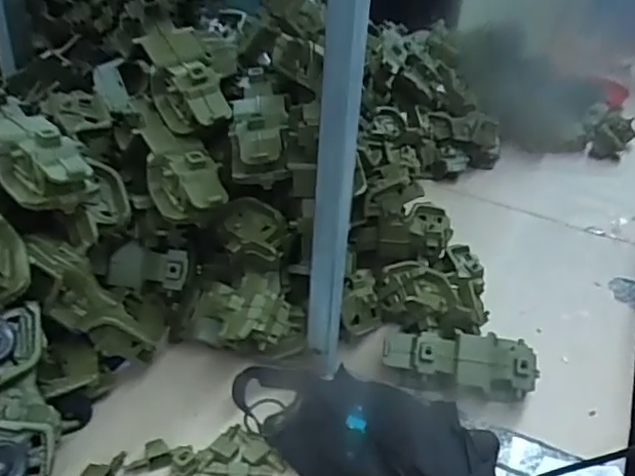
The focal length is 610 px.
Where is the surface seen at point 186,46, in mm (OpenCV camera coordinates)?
(-154, -225, 732)

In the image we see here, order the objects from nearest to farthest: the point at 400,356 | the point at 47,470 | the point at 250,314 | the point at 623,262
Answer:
the point at 47,470 → the point at 250,314 → the point at 400,356 → the point at 623,262

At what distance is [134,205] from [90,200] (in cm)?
4.9

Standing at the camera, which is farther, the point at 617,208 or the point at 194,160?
the point at 617,208

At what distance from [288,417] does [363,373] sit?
17.6 cm

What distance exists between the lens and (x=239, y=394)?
68.2 centimetres

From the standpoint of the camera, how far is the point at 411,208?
2.799 feet

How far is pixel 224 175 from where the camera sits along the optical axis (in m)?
0.701

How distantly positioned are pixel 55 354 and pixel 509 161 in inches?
38.46

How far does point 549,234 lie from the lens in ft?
3.586

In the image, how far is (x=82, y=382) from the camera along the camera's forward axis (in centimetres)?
65.7

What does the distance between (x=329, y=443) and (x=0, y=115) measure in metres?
0.481

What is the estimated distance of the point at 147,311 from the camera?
72.6cm

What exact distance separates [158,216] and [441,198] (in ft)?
2.068

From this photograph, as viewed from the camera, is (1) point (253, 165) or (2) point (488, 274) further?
(2) point (488, 274)

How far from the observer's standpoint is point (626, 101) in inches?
67.25

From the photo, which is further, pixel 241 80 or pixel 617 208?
pixel 617 208

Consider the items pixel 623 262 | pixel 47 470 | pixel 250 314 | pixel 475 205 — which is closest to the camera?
pixel 47 470

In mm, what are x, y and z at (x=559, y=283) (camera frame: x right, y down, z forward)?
(386, 73, 958)

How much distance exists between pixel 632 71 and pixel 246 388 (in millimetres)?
1758

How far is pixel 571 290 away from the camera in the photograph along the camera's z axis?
3.106ft

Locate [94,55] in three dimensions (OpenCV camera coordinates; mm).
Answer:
(-808, -662, 2280)

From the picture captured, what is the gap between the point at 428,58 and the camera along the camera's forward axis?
116.3cm
